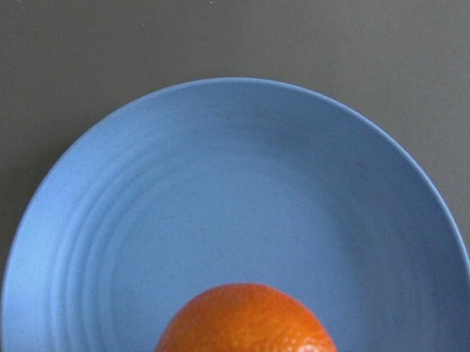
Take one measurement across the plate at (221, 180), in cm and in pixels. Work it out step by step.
True size: about 21.6 cm
Opposite edges: (24, 216), (450, 216)
Apparent size = 450 - 24 = 426 px
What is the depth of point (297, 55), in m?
0.230
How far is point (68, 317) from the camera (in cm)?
19.7
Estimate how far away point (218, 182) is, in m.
0.214
